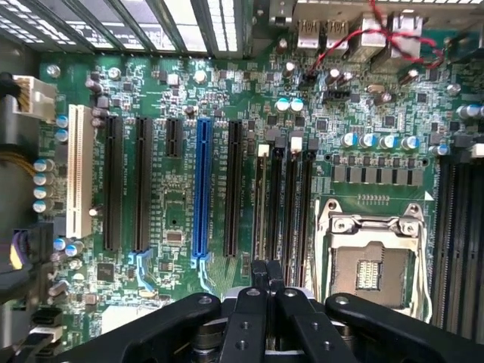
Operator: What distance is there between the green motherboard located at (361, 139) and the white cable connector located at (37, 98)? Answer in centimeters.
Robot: 20.5 centimeters.
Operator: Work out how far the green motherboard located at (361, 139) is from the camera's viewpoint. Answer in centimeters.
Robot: 19.4 centimeters.
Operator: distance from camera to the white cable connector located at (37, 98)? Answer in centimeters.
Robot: 17.9 centimeters.
